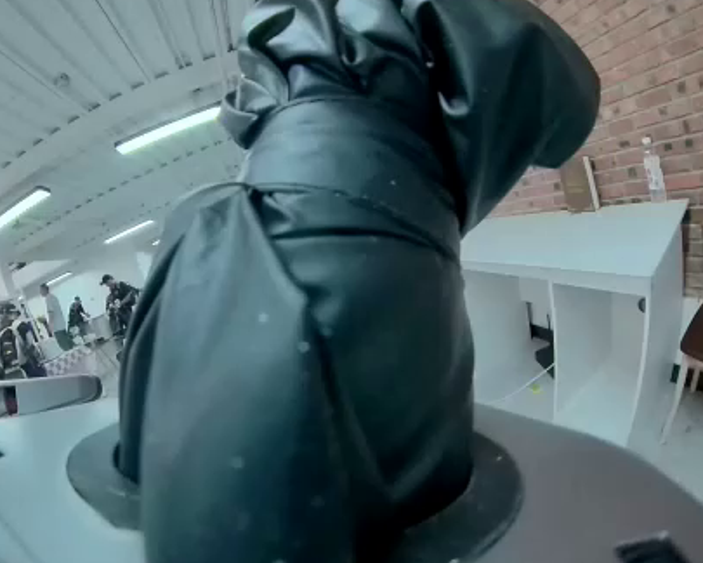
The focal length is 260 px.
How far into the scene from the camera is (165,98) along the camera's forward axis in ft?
5.310

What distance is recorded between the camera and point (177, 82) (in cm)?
159.7

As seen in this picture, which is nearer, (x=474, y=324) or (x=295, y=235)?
(x=295, y=235)

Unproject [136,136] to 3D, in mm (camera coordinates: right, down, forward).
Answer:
(-1938, -1333, 1662)

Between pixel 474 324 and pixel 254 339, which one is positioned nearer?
pixel 254 339

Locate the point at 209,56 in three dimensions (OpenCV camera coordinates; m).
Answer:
(-1.172, -2.005, 1.592)

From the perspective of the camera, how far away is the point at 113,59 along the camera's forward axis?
3.393 ft

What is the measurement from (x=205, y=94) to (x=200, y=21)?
90.7 centimetres

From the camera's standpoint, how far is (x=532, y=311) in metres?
1.442

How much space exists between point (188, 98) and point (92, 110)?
963 millimetres

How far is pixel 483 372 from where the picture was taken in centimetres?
141.0

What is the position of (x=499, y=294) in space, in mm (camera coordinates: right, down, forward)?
(780, 78, 1359)

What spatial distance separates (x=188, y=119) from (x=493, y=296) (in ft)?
9.100

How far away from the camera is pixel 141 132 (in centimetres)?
167.9

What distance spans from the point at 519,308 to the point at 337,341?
1692 millimetres

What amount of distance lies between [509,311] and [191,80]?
2.999m

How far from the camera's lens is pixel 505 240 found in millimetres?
1090

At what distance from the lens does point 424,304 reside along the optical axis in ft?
0.198

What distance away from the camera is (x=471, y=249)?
1.169m

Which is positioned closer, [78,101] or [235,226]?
[235,226]

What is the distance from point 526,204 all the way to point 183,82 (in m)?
2.786
